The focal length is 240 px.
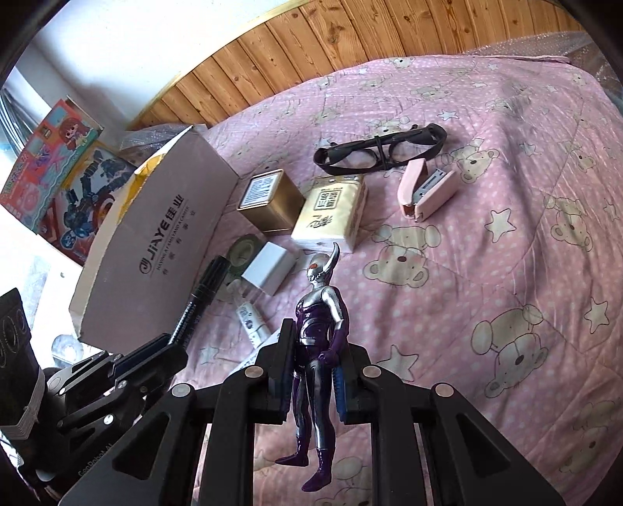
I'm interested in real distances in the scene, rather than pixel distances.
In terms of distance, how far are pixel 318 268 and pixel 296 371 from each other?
52 mm

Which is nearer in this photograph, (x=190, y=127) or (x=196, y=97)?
(x=190, y=127)

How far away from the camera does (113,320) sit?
185mm

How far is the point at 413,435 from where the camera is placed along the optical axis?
50 millimetres

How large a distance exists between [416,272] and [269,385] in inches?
5.31

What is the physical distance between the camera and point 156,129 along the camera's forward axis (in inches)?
24.62

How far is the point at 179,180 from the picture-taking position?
0.25m

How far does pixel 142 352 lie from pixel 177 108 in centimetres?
82.8

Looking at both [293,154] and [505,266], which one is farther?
[293,154]

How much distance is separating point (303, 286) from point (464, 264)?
0.13 meters

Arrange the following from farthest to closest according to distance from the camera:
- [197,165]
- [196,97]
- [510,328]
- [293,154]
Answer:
[196,97] → [293,154] → [197,165] → [510,328]

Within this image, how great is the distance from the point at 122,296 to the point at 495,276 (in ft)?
1.10

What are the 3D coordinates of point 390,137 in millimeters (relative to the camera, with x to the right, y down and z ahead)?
(83, -132, 216)

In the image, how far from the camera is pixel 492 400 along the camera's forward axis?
97 mm

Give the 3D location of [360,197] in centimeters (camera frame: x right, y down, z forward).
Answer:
(4.3, -5.9, 20.4)

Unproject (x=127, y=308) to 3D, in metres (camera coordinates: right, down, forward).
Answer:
(-0.201, 0.049, 0.202)

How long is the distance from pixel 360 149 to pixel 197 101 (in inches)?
25.72

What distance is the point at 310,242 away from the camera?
0.684ft

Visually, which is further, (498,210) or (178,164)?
(178,164)

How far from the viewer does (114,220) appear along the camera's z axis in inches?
13.36

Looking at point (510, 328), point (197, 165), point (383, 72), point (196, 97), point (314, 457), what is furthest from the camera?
point (196, 97)

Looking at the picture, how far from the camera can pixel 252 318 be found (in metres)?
0.20

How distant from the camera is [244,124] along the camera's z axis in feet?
1.64
